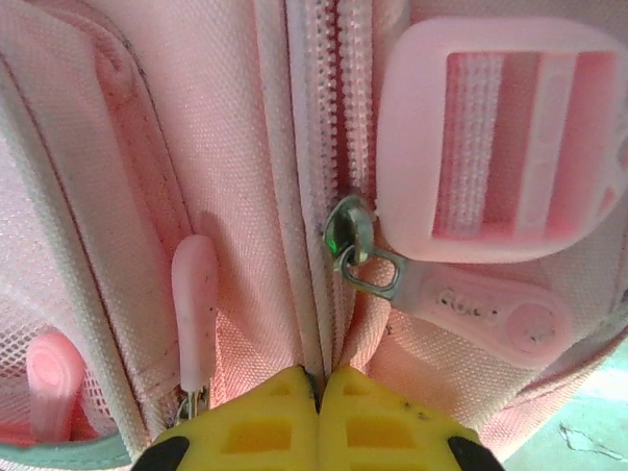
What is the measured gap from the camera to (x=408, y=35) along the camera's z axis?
6.4cm

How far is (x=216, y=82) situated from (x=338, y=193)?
0.097 feet

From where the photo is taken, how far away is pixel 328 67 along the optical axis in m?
0.066

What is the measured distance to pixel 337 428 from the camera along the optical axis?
66 mm

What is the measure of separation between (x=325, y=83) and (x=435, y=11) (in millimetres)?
21

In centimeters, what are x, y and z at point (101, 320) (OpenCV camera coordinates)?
(-4.0, 1.6, 7.6)

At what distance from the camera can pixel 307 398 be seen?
0.076 m

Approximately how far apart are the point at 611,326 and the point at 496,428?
3.9cm

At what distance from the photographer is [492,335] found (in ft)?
0.255

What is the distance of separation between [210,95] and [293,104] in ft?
0.052

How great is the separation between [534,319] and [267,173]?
5.8 cm

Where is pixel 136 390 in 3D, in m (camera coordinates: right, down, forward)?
(-0.036, 0.031, 0.082)

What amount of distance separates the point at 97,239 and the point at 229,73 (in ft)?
0.124

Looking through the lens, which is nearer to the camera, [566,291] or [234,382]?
[566,291]

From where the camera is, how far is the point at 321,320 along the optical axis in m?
0.084

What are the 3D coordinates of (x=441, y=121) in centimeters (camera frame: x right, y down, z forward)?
(2.1, -1.9, 6.7)

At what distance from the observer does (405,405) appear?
7.2cm

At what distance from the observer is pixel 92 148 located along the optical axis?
73mm

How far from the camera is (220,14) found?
67mm

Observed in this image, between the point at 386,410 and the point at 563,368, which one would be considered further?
the point at 563,368
